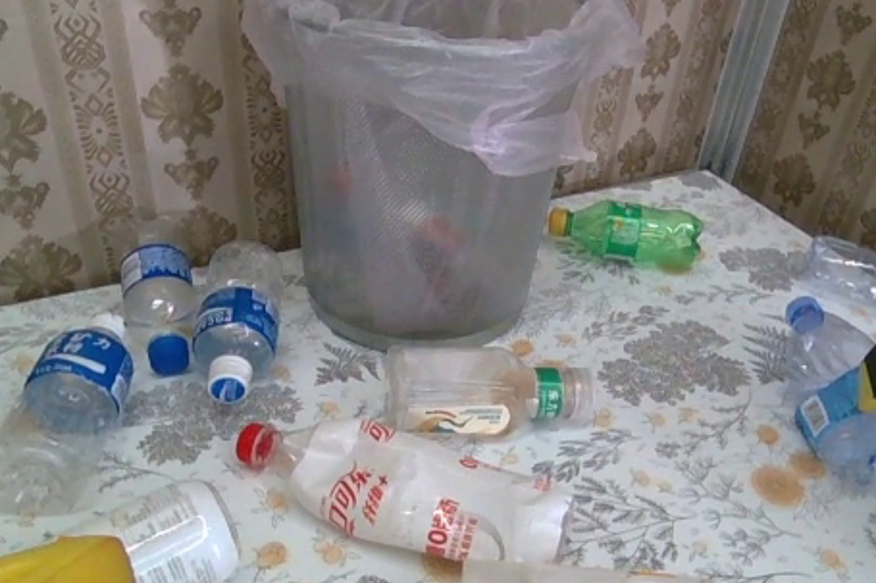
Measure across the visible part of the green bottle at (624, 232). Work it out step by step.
Actual size ≈ 5.7 cm
Edges: (621, 258), (628, 204)
Apparent size = √((628 − 621)² + (258 − 204)²) = 54 px
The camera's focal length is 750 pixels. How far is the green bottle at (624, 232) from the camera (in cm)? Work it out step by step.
Distance from the camera = focal length × actual size / apparent size = 750 × 5.7 / 54 = 79.2 cm
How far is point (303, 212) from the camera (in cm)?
63.0
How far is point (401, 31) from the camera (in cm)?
46.6
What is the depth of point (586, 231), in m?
0.798
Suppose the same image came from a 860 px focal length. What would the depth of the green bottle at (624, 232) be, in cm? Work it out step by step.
Distance from the camera = focal length × actual size / apparent size = 860 × 5.7 / 54 = 90.8 cm
